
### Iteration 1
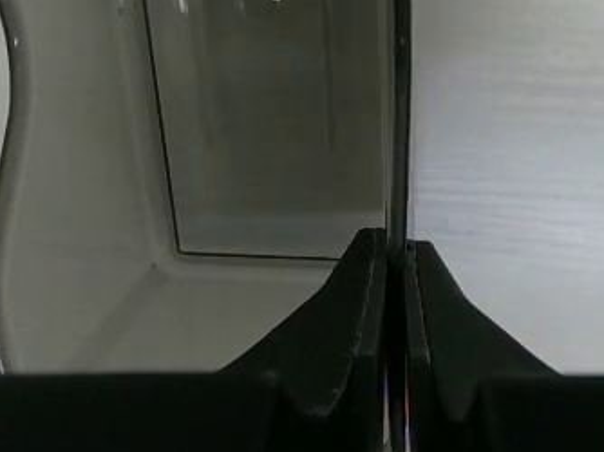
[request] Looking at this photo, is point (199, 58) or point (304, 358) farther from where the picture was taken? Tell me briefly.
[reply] Farther: point (199, 58)
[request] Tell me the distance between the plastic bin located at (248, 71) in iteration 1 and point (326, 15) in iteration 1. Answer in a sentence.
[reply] The distance is about 0.026 m.
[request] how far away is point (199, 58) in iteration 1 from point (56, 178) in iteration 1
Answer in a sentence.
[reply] It's about 0.052 m.

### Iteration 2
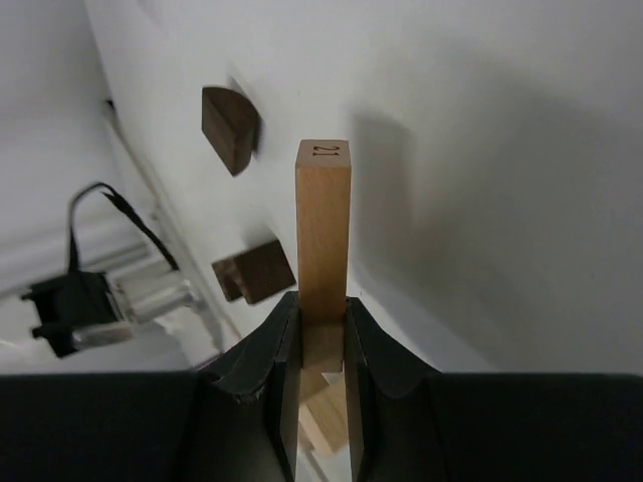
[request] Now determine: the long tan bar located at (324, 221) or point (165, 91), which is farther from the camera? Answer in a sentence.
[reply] Point (165, 91) is deeper.
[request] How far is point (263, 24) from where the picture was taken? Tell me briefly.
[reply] Roughly 0.155 m.
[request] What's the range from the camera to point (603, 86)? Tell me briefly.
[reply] Maybe 0.070 m.

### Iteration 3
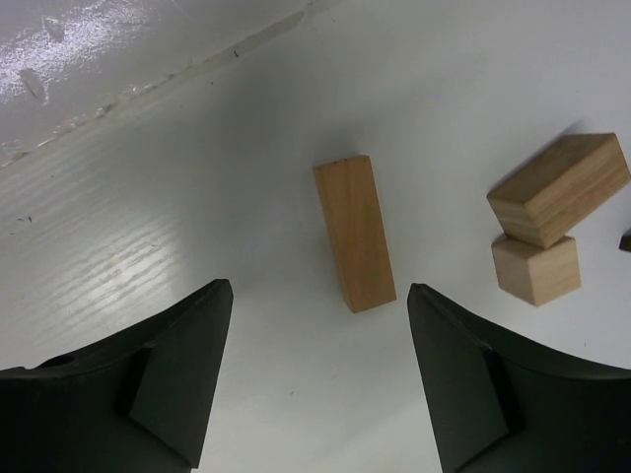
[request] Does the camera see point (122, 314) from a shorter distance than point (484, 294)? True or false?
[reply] True.
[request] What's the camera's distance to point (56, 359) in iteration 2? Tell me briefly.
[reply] 0.423 m from the camera.
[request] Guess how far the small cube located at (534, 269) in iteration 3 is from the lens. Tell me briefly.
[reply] Roughly 0.195 m from the viewpoint.

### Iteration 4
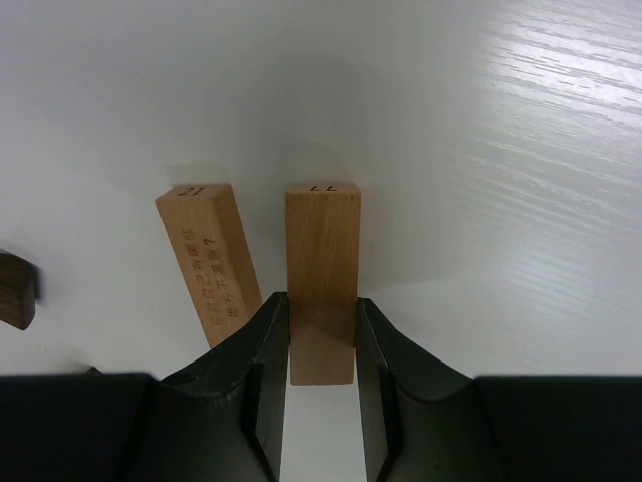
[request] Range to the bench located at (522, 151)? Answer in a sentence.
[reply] Its depth is about 0.118 m.
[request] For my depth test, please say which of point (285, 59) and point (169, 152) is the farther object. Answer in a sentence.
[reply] Point (169, 152), it's more distant.
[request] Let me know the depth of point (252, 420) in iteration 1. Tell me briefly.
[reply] Roughly 0.043 m from the viewpoint.
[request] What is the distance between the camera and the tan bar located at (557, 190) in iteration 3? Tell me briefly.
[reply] 0.186 m from the camera.
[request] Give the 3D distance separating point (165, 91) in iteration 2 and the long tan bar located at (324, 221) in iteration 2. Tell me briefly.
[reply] approx 0.264 m
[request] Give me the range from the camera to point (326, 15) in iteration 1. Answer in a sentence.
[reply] That's 0.175 m.
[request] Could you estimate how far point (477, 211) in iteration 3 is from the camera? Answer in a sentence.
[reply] It's about 0.210 m away.
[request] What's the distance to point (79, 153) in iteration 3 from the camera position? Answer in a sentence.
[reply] The depth is 0.160 m.
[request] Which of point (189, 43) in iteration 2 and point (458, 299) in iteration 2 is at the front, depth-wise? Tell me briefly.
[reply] Looks like point (458, 299) in iteration 2.
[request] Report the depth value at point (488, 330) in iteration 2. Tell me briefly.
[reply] About 0.117 m.
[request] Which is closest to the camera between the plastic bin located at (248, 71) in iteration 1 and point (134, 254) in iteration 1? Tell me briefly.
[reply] the plastic bin located at (248, 71) in iteration 1
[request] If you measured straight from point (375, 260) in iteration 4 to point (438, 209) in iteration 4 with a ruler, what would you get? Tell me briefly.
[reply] Estimated: 0.031 m.
